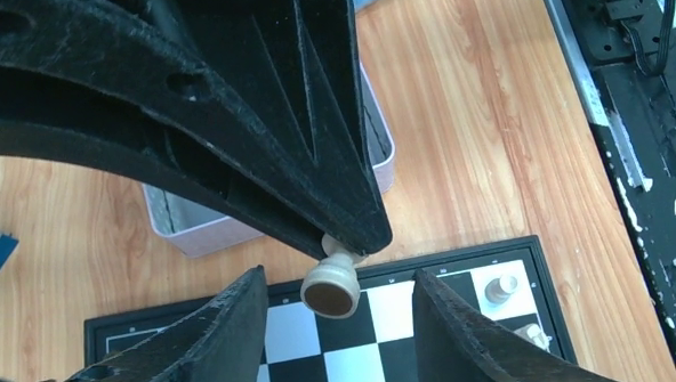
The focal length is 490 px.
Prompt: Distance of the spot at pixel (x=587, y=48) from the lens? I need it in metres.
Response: 0.405

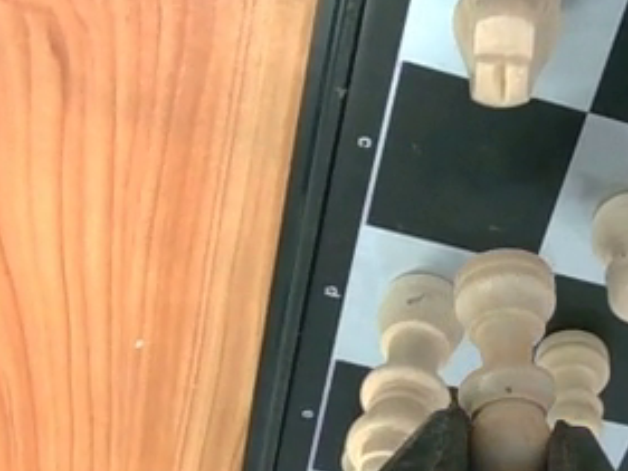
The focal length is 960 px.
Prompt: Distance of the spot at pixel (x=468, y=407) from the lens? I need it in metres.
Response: 0.140

